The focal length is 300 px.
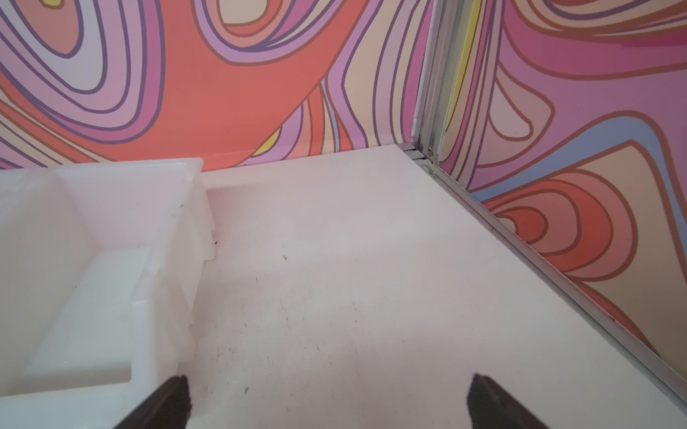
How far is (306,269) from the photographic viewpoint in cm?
26.5

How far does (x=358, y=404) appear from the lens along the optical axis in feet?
0.596

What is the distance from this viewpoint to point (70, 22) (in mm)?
309

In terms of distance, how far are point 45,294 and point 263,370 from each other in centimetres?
16.7

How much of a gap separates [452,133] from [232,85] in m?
0.328

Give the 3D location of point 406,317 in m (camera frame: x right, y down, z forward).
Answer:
(0.047, 0.074, 0.232)

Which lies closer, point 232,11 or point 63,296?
point 63,296

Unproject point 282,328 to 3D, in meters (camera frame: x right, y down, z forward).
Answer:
(-0.045, 0.079, 0.218)

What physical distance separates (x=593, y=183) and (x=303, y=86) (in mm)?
345

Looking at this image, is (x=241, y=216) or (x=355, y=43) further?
(x=355, y=43)

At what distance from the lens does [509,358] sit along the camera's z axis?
8.29 inches

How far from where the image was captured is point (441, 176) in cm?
45.0

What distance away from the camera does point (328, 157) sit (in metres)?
0.434

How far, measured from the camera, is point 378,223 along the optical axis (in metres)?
0.321

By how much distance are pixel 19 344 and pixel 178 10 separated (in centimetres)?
33.5

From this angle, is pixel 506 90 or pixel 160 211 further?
pixel 506 90

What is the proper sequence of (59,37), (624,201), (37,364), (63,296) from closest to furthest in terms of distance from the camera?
1. (37,364)
2. (63,296)
3. (624,201)
4. (59,37)

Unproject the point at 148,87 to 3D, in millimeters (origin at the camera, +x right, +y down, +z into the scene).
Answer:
(-242, -147, 361)

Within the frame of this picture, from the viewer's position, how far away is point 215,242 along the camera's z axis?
0.938ft

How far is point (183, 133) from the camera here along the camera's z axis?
39.9 centimetres

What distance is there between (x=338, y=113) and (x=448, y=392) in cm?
37.0

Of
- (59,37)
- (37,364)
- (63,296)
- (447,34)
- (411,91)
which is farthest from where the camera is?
(411,91)

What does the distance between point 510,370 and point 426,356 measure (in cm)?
5.4
